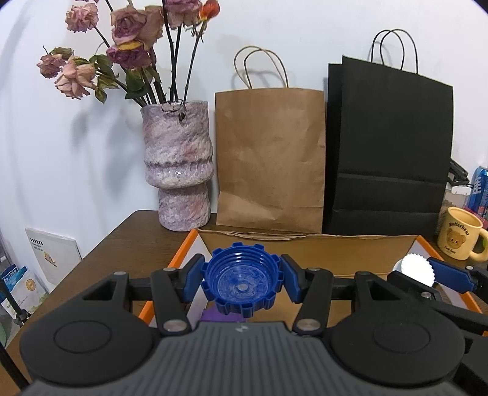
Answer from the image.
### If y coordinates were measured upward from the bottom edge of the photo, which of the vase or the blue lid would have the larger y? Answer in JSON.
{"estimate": "the vase"}

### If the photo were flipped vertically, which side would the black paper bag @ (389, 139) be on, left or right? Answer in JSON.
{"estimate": "right"}

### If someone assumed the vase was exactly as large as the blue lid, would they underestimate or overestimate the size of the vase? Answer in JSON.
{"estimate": "underestimate"}

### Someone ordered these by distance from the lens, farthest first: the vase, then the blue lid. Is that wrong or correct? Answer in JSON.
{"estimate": "correct"}

